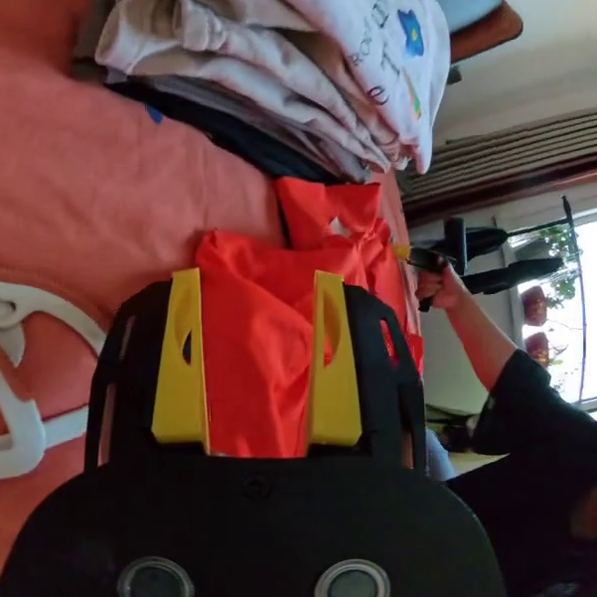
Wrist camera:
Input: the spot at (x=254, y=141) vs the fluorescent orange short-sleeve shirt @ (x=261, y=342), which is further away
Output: the spot at (x=254, y=141)
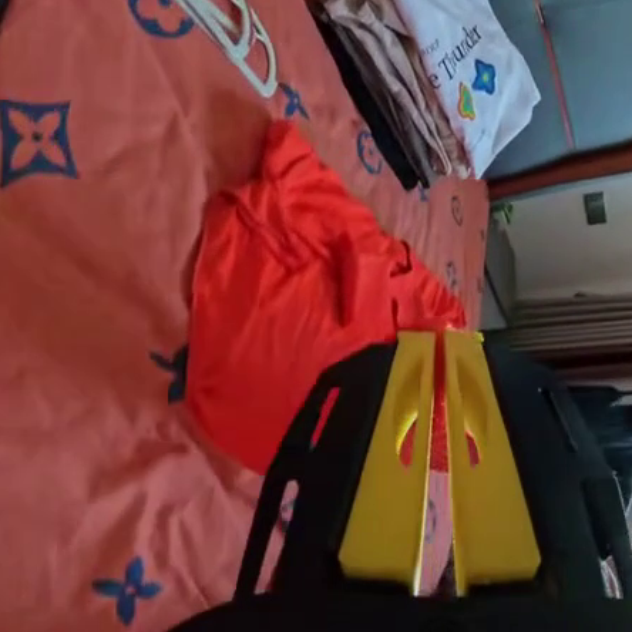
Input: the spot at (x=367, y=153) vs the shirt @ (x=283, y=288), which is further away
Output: the spot at (x=367, y=153)
